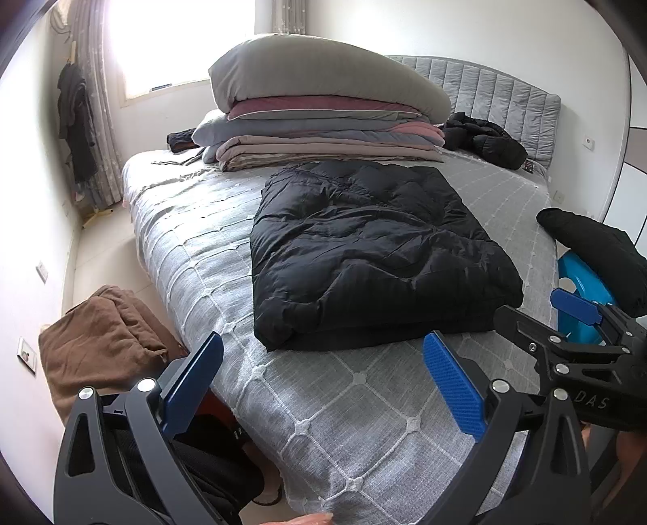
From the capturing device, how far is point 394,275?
0.233m

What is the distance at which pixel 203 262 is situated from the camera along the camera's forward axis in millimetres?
380

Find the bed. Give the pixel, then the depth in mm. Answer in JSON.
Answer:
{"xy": [356, 408], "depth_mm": 203}

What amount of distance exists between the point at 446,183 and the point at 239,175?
0.574 m

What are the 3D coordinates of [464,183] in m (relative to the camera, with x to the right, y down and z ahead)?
(0.453, -0.250, 0.677)

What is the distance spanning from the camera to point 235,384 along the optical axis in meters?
0.243

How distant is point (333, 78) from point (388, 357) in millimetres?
772

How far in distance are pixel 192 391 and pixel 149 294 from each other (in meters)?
1.055

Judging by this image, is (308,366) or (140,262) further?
(140,262)

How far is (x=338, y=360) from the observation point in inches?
9.65

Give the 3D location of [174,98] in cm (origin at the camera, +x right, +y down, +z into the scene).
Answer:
(-110.8, -125.9, 139.1)

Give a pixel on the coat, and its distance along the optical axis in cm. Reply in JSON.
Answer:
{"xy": [364, 250], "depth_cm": 24.9}

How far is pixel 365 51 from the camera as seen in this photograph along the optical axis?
1.977ft

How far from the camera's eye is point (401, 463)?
15.4 centimetres

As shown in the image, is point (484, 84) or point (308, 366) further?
point (484, 84)

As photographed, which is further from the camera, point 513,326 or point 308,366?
point 308,366

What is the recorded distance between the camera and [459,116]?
1083mm

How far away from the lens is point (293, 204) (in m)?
0.334

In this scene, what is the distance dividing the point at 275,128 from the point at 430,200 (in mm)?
587
